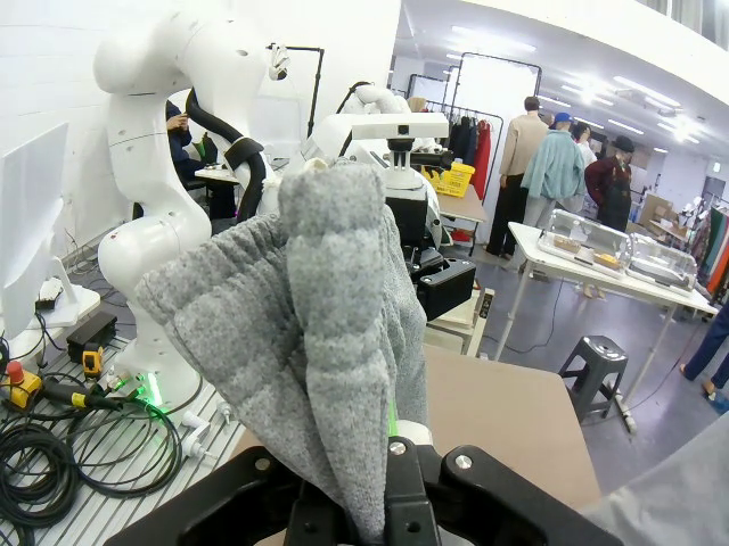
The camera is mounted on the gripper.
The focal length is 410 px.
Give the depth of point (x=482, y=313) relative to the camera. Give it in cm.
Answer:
~197.2 centimeters
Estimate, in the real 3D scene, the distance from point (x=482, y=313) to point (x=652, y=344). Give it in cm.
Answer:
~232.9 centimeters
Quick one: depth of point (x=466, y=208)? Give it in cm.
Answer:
~232.5 centimeters
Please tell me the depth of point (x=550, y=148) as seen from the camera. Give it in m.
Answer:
~3.418 meters
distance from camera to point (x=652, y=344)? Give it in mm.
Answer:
~3063 millimeters
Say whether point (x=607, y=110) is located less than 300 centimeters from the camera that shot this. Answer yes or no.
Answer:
no
